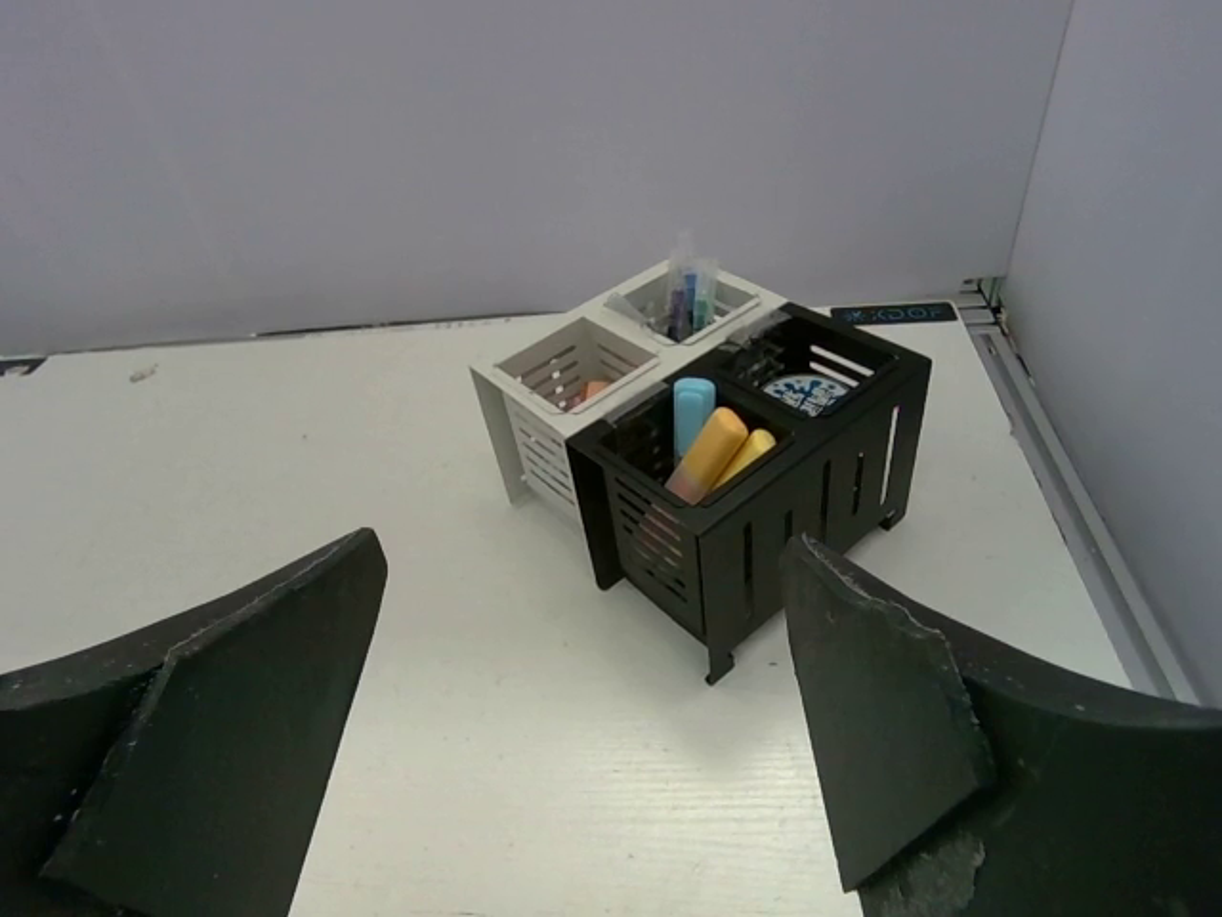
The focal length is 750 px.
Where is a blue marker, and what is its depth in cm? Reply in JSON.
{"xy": [692, 411], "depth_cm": 42.0}
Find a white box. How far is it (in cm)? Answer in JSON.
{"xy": [535, 449], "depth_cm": 50.1}
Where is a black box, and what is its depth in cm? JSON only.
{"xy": [764, 554], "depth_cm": 40.1}
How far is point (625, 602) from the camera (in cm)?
48.9
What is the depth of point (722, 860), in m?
0.366
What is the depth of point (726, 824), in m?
0.378
